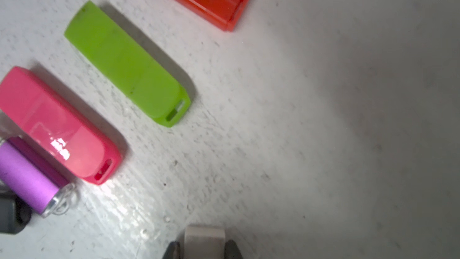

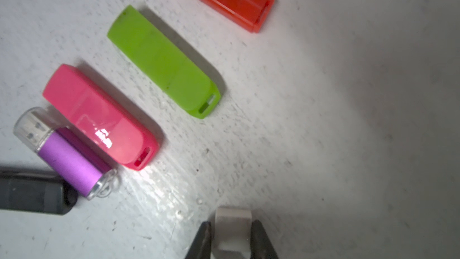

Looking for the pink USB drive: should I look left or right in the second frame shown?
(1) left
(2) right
1
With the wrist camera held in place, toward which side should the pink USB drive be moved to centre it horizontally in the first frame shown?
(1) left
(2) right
2
